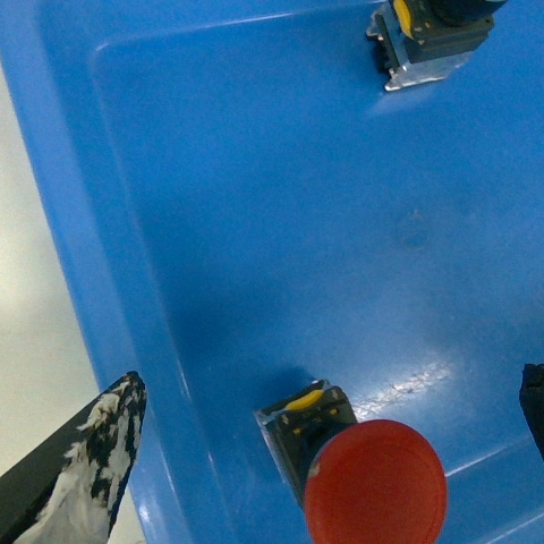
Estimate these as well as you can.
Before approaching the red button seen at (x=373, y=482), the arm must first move 9 mm to the right and 29 mm down.
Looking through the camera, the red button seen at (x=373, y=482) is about 113 mm away.
